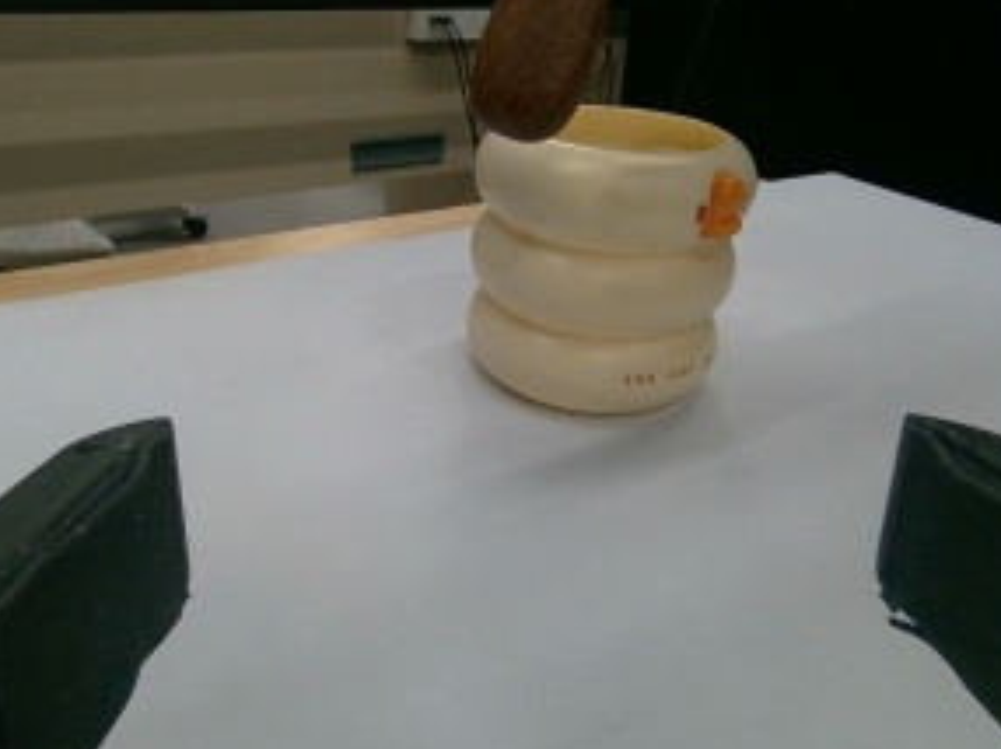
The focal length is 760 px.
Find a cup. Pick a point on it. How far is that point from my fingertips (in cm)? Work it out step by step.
Where the fingertips would meet: at (513, 453), depth ≈ 11.4 cm
Cup: at (603, 274), depth ≈ 26.0 cm
Forward = object depth − fingertip depth = 26.0 − 11.4 = 14.6 cm
Right of the fingertips ≈ 4.3 cm
Down from the fingertips ≈ -5.2 cm
Total distance = √(forward² + right² + down²) = √(14.6² + 4.3² + (-5.2)²) = 16.1 cm
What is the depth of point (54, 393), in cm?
29.2
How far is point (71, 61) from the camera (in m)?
1.19
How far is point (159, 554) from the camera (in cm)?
8.0
